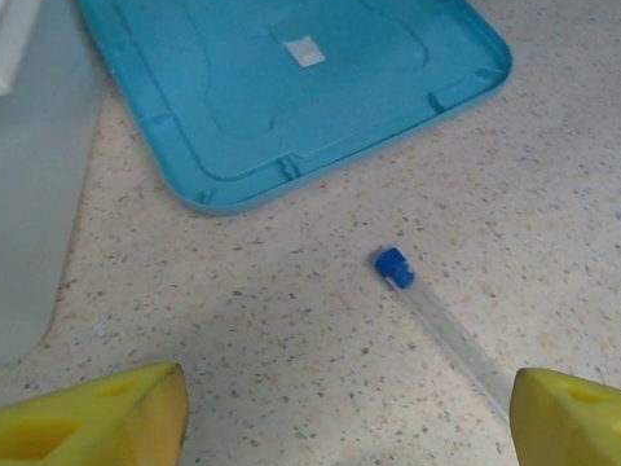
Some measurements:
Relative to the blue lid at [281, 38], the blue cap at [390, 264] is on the right in the image.
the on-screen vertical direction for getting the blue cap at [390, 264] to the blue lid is up
